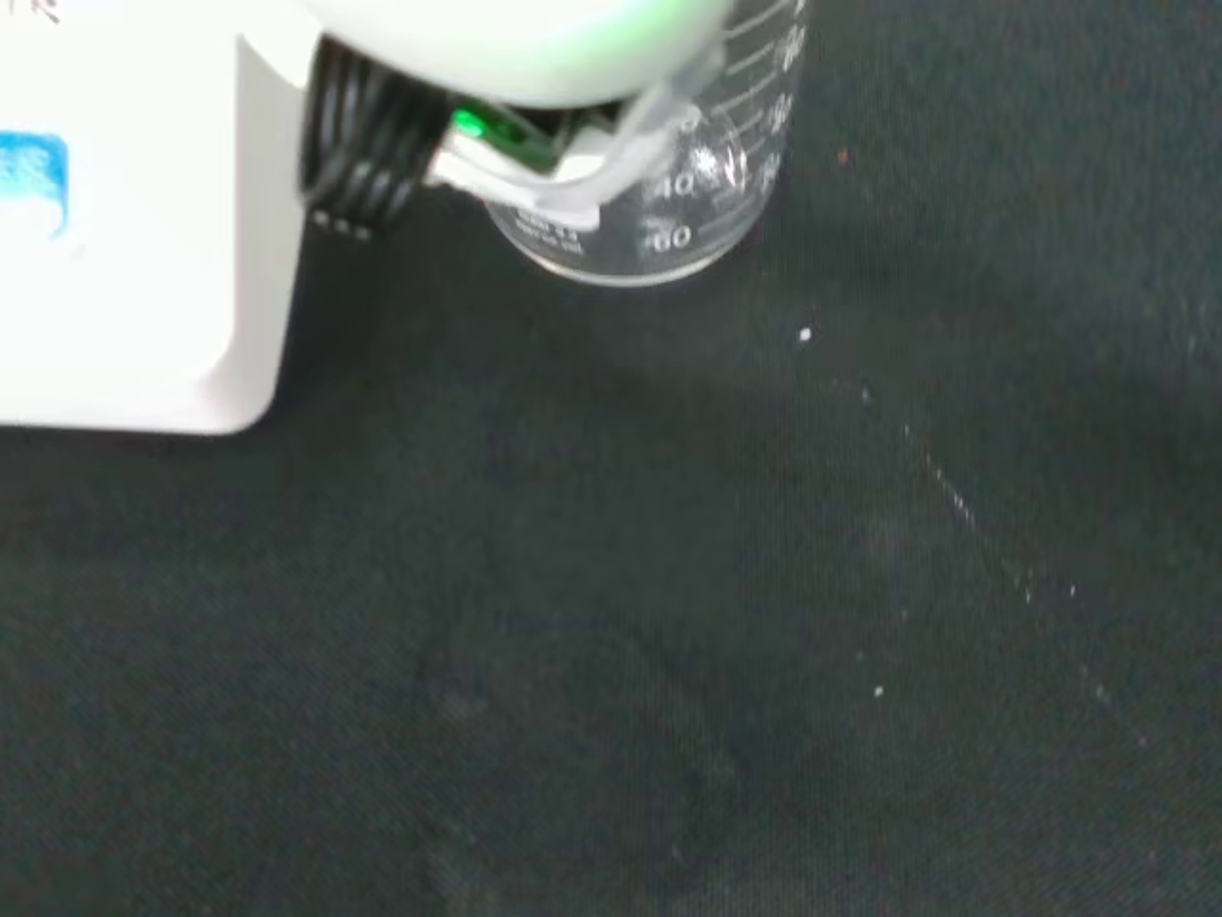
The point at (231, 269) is 0.024 m above the table.
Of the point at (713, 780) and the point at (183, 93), the point at (183, 93) is higher.
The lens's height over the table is 0.153 m.
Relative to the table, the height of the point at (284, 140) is 0.020 m.
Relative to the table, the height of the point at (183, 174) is 0.030 m.
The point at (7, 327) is 0.022 m above the table.
